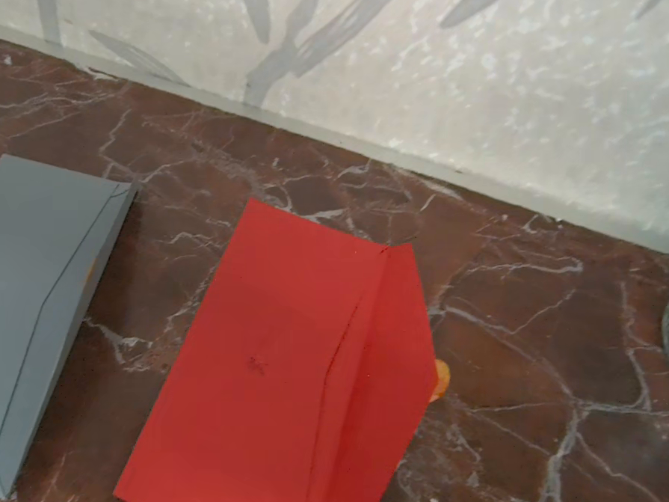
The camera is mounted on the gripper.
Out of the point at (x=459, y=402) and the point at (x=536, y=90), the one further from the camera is the point at (x=536, y=90).
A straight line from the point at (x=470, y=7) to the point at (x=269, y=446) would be 0.313 m long.
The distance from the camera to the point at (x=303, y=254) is 0.369 m.
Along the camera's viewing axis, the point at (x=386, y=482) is 0.264 m out.
